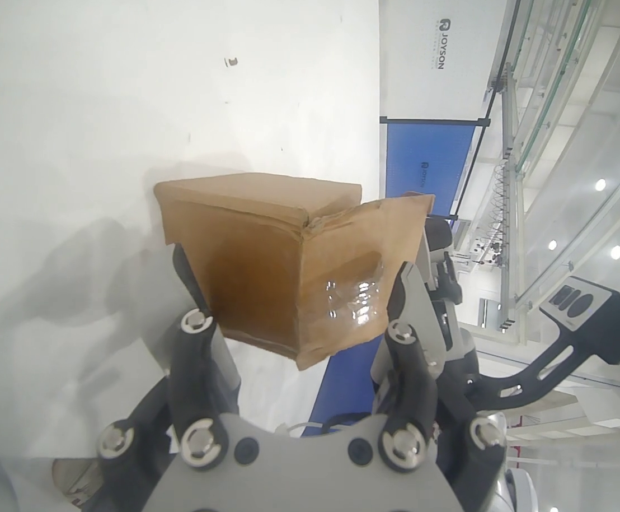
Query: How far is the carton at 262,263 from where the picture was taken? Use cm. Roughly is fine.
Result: 11 cm, roughly.
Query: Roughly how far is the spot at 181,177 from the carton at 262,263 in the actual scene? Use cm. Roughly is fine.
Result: Approximately 7 cm.
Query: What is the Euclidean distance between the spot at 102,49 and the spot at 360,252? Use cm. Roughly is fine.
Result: Best guess: 13 cm.
